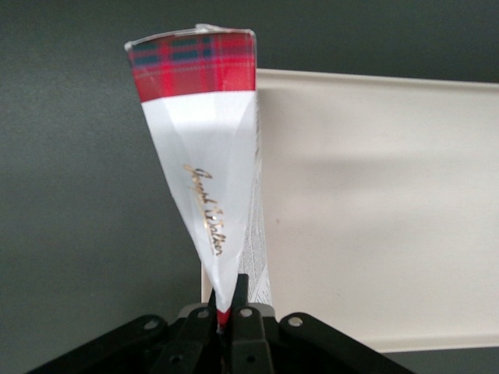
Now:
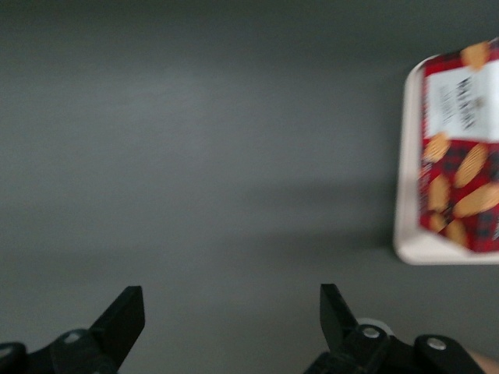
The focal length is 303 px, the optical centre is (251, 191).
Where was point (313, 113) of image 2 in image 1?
[73, 140]
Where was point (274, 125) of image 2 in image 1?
[7, 157]
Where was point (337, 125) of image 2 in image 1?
[113, 159]
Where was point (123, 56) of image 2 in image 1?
out of view
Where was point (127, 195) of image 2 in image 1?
out of view
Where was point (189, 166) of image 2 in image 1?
out of view
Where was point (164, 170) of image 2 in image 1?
out of view
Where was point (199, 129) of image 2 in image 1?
out of view
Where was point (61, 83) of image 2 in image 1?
out of view
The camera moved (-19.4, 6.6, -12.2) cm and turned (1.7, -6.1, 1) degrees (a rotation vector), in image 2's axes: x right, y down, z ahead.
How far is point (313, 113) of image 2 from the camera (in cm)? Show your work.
Match in image 1: (73, 140)
Lens distortion: small
Without the rotation = (73, 140) rotated by (-1.7, 6.1, -1) degrees = (114, 154)
Shift in x = 114 − 313 = -199 px
Pixels from centre = 114 − 251 = -137 px
Depth = (focal length × move right − pixels from centre × move ahead) ÷ shift = (303 × (-19.4) − (-137) × (-12.2)) ÷ (-199) = (-5878.2 − 1671.4) ÷ (-199) = -7549.6 ÷ (-199) = 37.9 cm
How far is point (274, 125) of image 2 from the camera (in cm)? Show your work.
Match in image 1: (7, 157)
Lens distortion: small
Without the rotation = (7, 157) rotated by (-1.7, 6.1, -1) degrees = (56, 172)
Shift in x = 56 − 274 = -218 px
Pixels from centre = 56 − 251 = -195 px
Depth = (focal length × move right − pixels from centre × move ahead) ÷ shift = (303 × (-19.4) − (-195) × (-12.2)) ÷ (-218) = (-5878.2 − 2379) ÷ (-218) = -8257.2 ÷ (-218) = 37.9 cm
